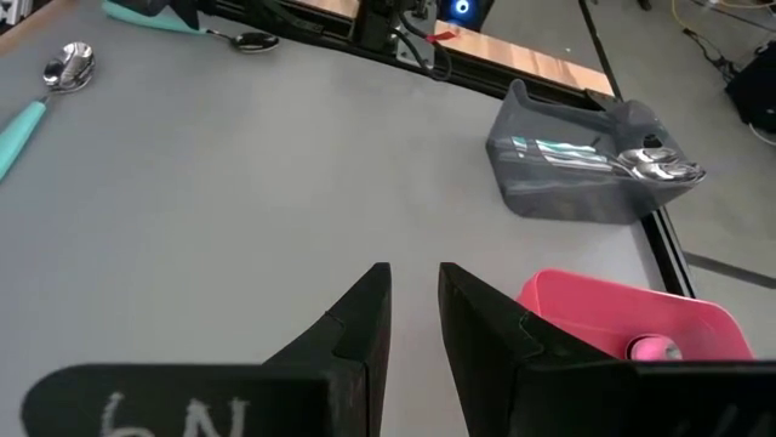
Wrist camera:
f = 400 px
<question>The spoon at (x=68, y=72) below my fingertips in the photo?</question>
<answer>no</answer>
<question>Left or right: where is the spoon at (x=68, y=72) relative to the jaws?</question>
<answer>left</answer>
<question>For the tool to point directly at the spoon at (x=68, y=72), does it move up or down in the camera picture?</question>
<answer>up</answer>
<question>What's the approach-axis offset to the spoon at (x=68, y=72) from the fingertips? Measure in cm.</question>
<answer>29.4</answer>
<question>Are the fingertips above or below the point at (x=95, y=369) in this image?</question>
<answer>above</answer>
